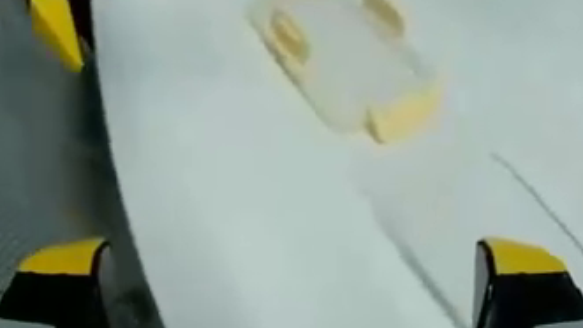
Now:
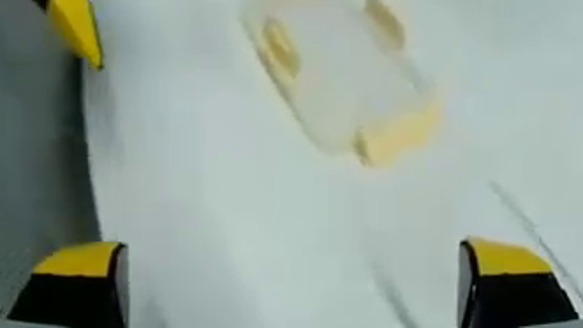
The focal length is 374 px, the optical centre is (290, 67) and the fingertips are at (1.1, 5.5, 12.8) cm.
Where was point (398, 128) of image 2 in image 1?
[404, 109]
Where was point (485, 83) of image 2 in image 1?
[482, 67]
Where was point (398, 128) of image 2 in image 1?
[404, 109]
